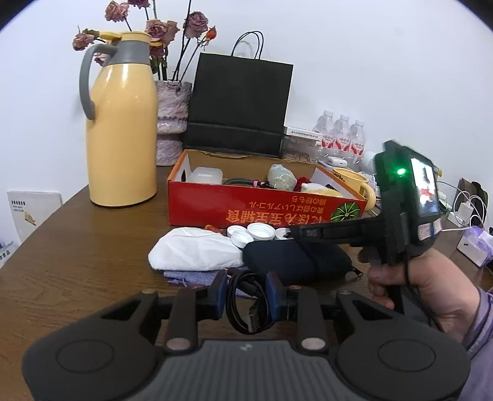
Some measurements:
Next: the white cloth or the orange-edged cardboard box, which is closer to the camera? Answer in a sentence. The white cloth is closer to the camera.
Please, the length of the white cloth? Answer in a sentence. That's around 4.0 inches.
